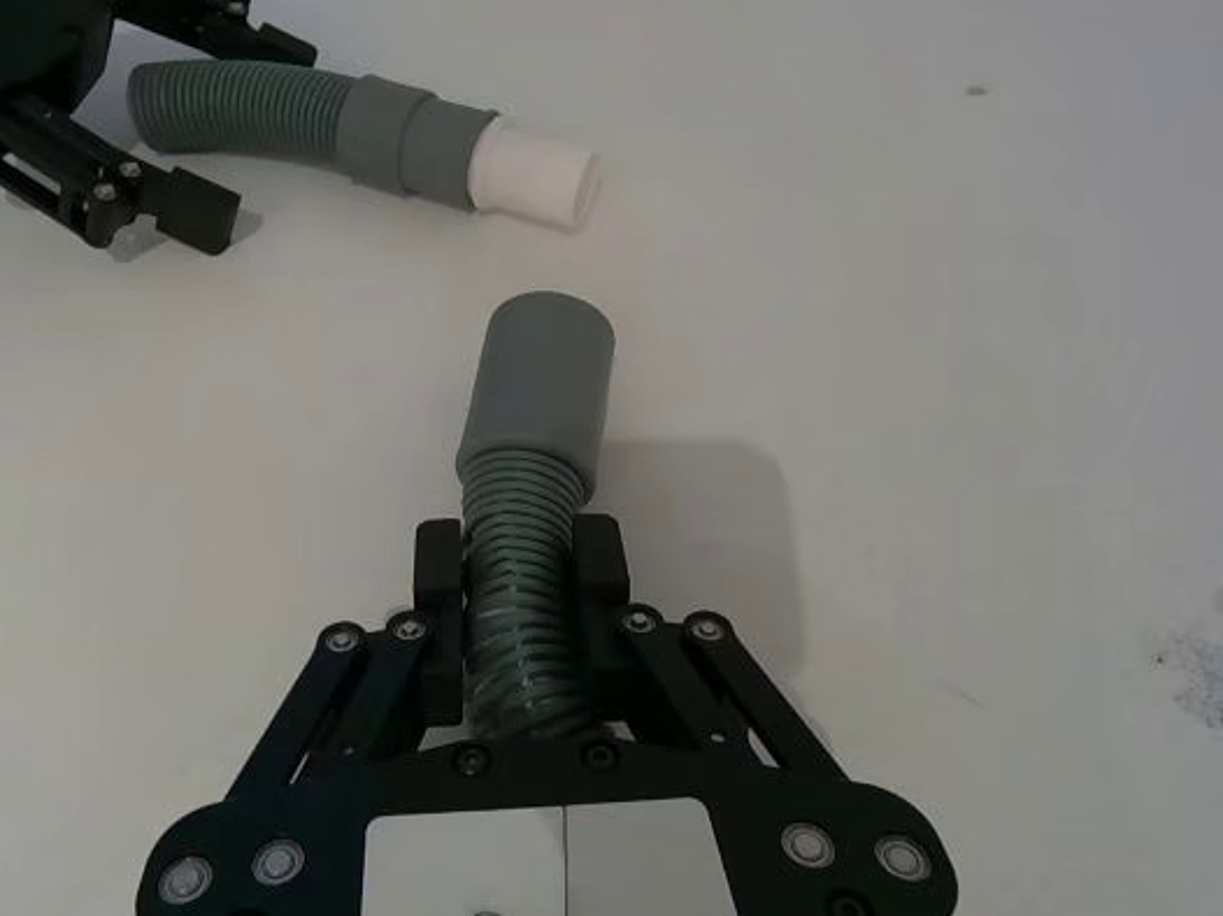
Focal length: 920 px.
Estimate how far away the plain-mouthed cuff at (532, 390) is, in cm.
18.0
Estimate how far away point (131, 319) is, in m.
0.221
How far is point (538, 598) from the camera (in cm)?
15.8
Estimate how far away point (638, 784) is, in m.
0.113
